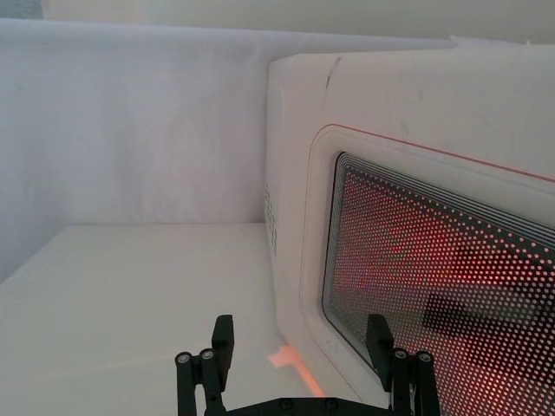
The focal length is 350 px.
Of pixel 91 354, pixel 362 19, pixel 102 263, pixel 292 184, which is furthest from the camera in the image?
pixel 362 19

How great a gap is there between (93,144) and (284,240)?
38.1 cm

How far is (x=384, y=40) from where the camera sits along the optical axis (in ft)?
1.647

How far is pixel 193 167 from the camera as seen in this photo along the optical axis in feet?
1.759

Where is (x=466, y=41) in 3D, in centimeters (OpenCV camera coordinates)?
(28.4, -25.5, 51.9)

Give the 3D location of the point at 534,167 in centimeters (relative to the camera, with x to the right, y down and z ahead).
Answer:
(8.0, -1.3, 10.7)

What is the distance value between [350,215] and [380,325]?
0.070 meters

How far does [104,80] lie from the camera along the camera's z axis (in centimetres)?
47.7

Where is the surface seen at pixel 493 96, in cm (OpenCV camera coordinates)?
(7.2, -3.7, 11.4)

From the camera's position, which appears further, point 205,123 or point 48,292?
point 205,123

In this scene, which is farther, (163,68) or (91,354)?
(163,68)

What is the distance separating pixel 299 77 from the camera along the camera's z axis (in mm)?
231

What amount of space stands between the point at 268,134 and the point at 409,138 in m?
0.349

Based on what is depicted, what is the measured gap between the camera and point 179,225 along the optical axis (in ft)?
1.844

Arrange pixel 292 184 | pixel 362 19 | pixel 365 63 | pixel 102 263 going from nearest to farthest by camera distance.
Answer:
pixel 365 63 < pixel 292 184 < pixel 102 263 < pixel 362 19

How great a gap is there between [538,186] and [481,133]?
0.026 metres

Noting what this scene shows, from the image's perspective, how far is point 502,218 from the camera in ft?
0.422

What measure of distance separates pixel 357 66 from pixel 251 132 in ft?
1.179

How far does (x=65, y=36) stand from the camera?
0.454 metres

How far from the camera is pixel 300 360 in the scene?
309 mm

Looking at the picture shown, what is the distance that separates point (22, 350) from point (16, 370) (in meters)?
0.025

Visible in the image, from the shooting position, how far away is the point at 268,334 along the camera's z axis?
340 mm

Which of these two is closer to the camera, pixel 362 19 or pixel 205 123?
pixel 205 123
